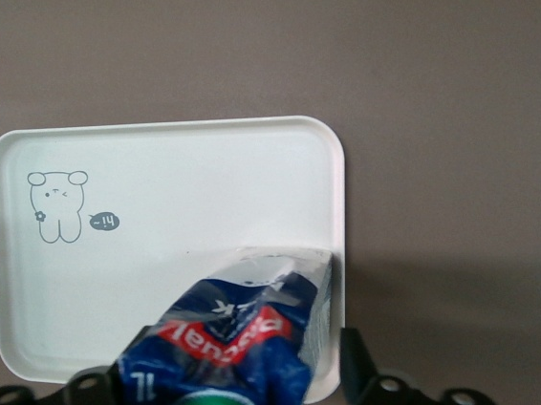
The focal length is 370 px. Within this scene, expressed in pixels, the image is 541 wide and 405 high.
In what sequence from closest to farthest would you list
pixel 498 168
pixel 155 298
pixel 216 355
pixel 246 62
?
pixel 216 355
pixel 498 168
pixel 246 62
pixel 155 298

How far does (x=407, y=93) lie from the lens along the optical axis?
27.0cm

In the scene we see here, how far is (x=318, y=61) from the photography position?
28.1 cm

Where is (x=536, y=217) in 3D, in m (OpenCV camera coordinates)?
(0.189, 0.011, 0.256)

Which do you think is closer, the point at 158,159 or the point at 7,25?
the point at 158,159

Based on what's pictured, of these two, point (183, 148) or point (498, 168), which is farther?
point (183, 148)

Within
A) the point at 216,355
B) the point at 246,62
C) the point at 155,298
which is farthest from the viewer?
the point at 155,298

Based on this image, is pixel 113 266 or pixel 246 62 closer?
pixel 246 62

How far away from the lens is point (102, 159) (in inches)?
12.44

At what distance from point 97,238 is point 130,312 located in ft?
0.231

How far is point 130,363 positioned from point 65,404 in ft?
0.066

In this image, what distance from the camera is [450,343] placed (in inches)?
10.63

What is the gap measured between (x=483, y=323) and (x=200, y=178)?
0.242m

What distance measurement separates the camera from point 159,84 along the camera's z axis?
305mm

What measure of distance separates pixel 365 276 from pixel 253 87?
0.558 feet

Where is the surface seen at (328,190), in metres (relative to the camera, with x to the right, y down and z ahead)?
(0.044, -0.009, 0.280)

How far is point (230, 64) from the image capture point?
294mm

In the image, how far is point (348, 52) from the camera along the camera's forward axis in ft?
0.906

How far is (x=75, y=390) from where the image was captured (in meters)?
0.107

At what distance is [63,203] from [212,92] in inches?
6.45

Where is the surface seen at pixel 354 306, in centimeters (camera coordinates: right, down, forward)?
(6.5, 8.0, 28.3)

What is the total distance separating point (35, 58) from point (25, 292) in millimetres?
208

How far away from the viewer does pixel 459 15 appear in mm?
261
